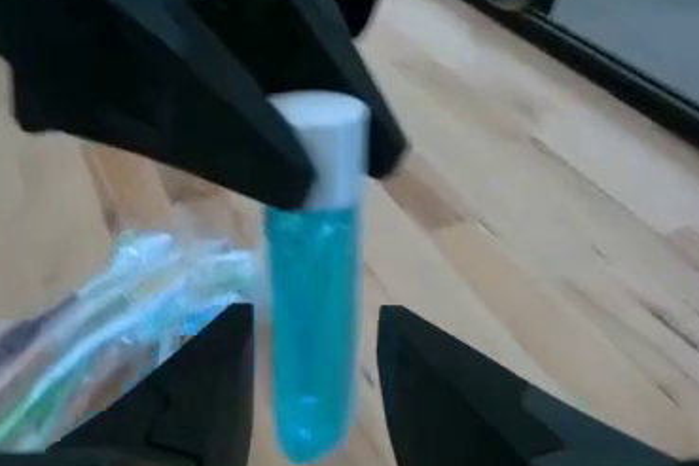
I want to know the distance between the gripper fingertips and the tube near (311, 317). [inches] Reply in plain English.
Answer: The distance separating the tube near (311, 317) from the fingertips is 1.4 in.
